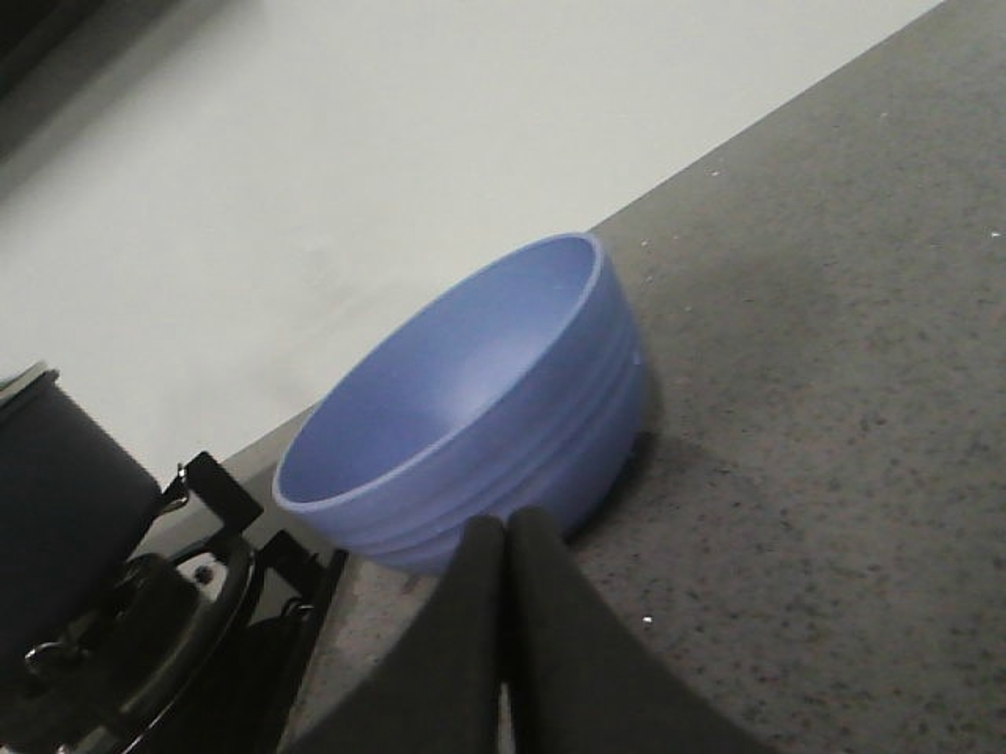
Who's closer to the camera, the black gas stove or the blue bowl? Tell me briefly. Looks like the blue bowl.
